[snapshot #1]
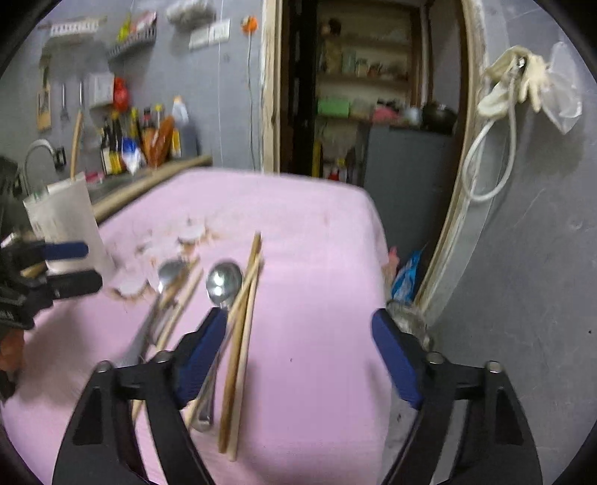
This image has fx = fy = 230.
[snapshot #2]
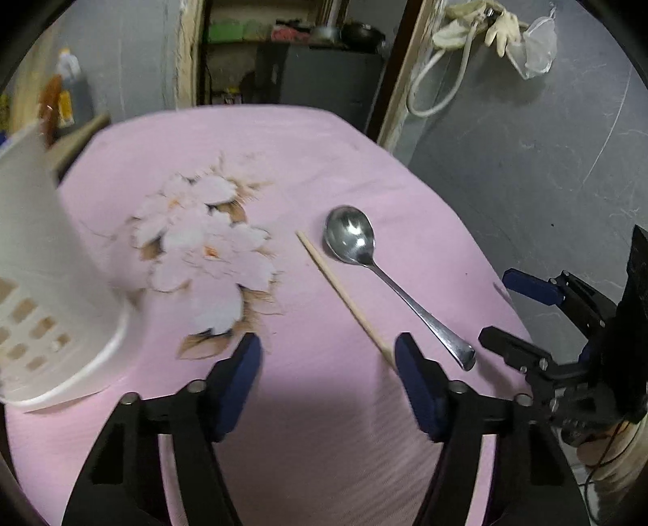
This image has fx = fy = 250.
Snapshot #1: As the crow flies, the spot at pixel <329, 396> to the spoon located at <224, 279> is 13.5 centimetres.
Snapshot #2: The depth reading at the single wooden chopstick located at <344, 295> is 16.4 centimetres.
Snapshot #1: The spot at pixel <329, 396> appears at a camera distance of 12.8 centimetres.
